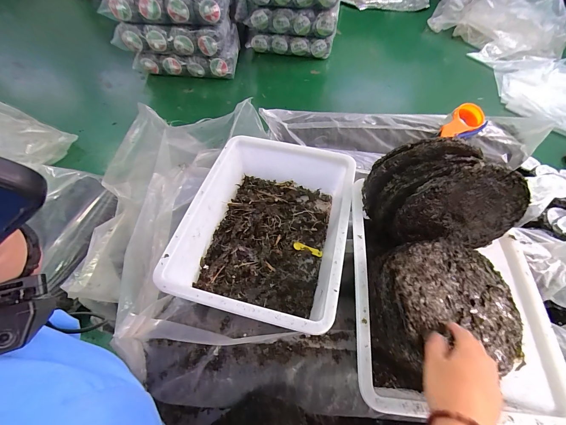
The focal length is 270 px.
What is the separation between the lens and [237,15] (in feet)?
6.16

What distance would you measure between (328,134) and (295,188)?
0.882 feet

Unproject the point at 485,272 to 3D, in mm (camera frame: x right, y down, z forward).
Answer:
(320, 95, 425)

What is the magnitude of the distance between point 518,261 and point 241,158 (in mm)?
544

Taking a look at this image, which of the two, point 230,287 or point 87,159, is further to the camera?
point 87,159

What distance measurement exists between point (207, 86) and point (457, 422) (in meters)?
2.17

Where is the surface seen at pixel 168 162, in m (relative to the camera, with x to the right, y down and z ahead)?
(-0.337, -0.149, 0.792)

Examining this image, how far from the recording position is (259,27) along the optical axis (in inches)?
79.80

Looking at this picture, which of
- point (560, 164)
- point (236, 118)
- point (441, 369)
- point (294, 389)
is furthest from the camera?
point (560, 164)

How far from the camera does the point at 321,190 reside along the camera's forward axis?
625 mm

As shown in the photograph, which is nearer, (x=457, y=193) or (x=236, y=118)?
(x=457, y=193)

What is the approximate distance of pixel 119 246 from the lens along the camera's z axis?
729mm

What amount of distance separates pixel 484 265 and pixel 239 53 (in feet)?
6.79

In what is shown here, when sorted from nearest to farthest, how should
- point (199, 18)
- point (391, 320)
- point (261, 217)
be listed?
point (391, 320), point (261, 217), point (199, 18)

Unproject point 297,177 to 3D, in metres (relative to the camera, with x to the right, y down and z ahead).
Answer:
(0.034, -0.081, 0.623)

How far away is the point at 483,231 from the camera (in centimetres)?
46.4

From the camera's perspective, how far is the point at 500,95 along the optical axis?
7.123ft

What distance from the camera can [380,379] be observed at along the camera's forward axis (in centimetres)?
40.4

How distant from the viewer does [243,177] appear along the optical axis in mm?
634

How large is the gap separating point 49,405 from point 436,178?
484mm

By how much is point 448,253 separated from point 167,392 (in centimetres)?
52.2

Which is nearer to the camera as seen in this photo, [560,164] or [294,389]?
[294,389]

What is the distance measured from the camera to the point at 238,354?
0.45 m
